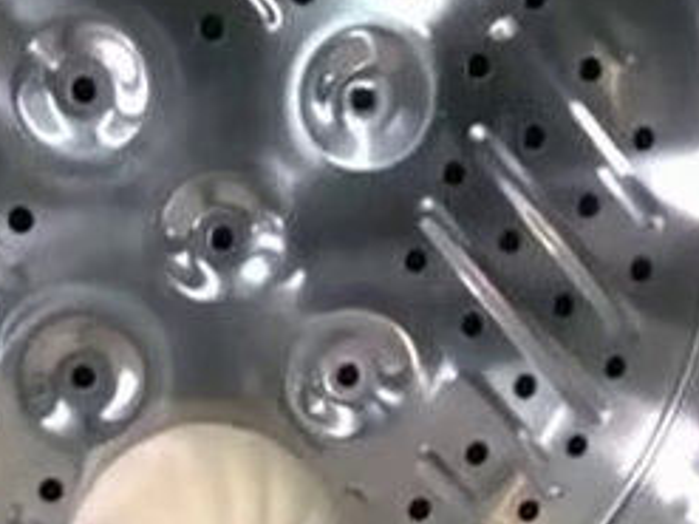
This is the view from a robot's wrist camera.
Input: how far is the spot at pixel x=284, y=247 from the spot at pixel x=15, y=358 in real life
Answer in centimetres. No need to be exact. Digits only.
Output: 8
Input: Need the farther of the spot at pixel x=15, y=358 and the spot at pixel x=573, y=505 from the camera.
Output: spot at pixel x=573, y=505
Input: Find out if the spot at pixel x=674, y=253 is farther than 10 cm from the camera
(yes/no)
Output: yes
Input: What depth does the camera see the spot at pixel x=355, y=199 at in centimetres? No need to be exact. Digits only.
Output: 25
Input: I'd like the distance from the camera to the spot at pixel x=657, y=49. Answer in centimetres. No need to be exact. Digits only.
Output: 27
Input: Report the depth value at the spot at pixel x=182, y=414. Answer in centimetres. No need to be exact. Digits only.
Output: 25
